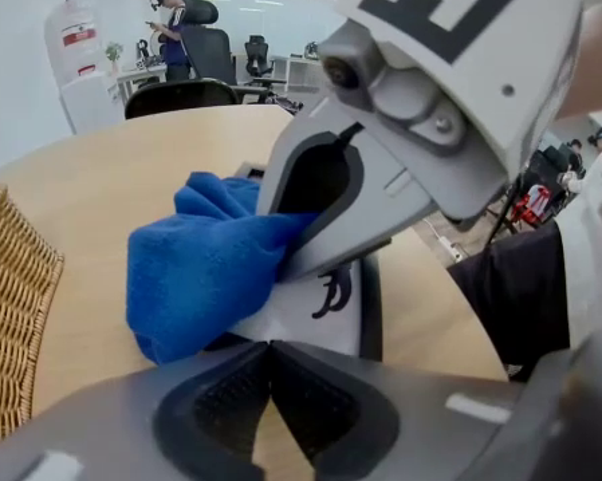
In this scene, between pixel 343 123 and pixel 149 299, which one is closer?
pixel 149 299

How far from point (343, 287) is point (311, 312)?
0.112 ft

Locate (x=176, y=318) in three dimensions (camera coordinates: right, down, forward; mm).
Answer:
(-66, 43, 91)

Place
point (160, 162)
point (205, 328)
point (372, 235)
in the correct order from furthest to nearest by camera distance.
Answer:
point (160, 162), point (372, 235), point (205, 328)

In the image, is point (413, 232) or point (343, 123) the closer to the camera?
point (343, 123)

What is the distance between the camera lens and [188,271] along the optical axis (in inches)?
3.76

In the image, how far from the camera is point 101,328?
9.0 cm

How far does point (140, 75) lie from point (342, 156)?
2.17 meters

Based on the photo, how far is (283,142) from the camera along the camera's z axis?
0.13 meters

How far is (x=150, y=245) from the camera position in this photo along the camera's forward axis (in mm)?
92

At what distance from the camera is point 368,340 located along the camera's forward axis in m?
0.13

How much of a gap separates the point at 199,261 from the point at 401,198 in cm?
11.1

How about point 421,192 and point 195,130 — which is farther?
point 195,130

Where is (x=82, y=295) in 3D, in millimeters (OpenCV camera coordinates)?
(-167, 43, 98)

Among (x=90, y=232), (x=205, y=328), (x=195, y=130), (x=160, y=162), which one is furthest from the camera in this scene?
(x=195, y=130)

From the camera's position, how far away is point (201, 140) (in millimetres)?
275

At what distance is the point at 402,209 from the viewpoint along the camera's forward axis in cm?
10.3

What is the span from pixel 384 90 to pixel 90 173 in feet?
1.15

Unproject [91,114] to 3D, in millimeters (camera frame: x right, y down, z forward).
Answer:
(-1191, -792, 693)

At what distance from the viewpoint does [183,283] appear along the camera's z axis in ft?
0.31

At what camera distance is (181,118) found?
327mm

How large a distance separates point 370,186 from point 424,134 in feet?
0.12

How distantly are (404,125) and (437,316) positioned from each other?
156 mm
